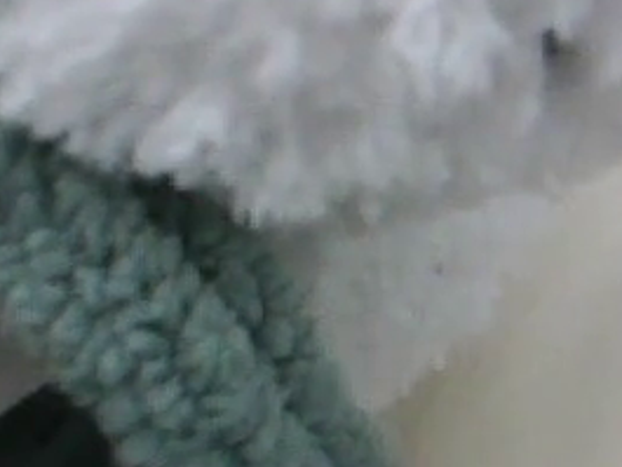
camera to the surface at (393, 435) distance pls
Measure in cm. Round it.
About 20 cm
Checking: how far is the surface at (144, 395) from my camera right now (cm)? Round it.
About 9 cm
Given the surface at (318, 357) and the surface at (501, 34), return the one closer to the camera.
The surface at (501, 34)
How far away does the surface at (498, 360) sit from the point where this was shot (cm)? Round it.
About 21 cm
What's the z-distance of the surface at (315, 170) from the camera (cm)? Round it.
About 8 cm
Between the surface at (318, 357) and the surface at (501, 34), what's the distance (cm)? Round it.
About 3 cm
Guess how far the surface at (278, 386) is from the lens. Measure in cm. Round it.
About 9 cm
